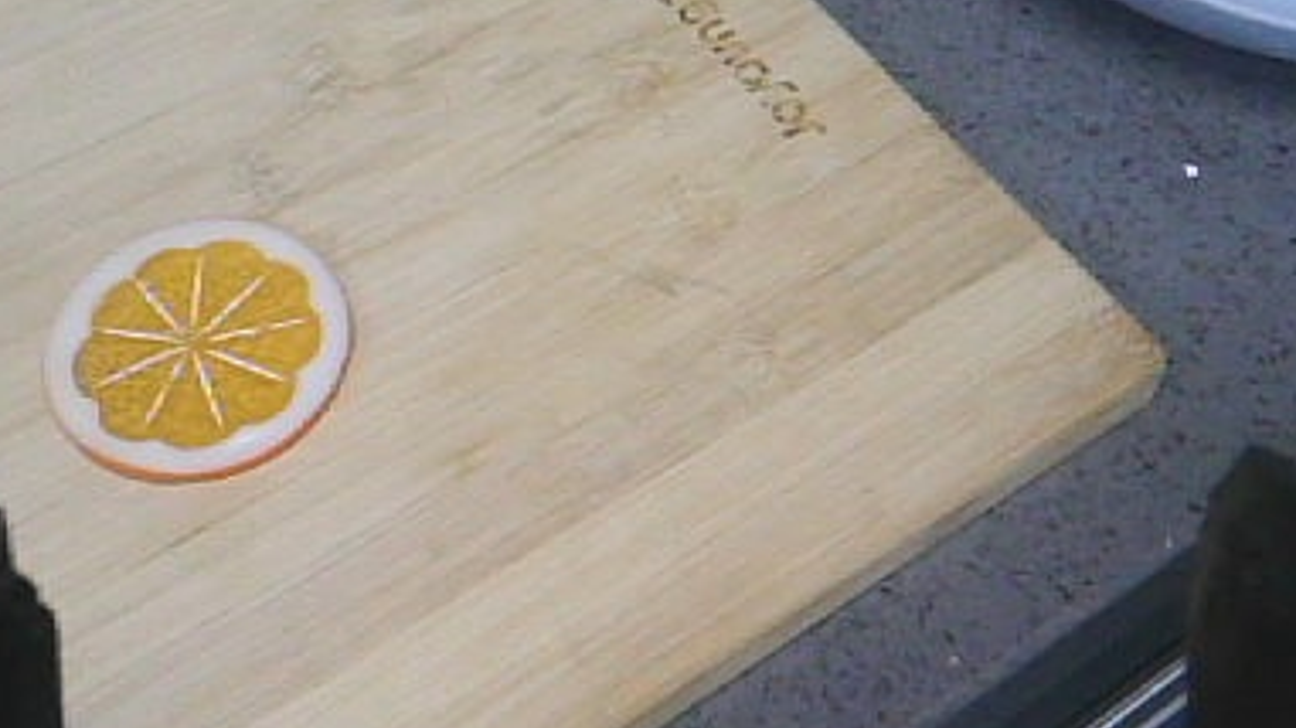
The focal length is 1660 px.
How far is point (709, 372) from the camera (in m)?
0.326
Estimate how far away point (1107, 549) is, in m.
0.318
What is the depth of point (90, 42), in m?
0.370
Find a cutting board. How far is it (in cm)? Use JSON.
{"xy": [705, 324], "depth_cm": 33.2}
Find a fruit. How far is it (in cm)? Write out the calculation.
Location: (198, 348)
Opposite edges: (49, 350), (348, 350)
Span in the image = 348 − 49 = 299 px
Actual span ≈ 5.7 cm
Depth = focal length × actual span ÷ span in the image = 1660 × 5.7 ÷ 299 = 31.6 cm
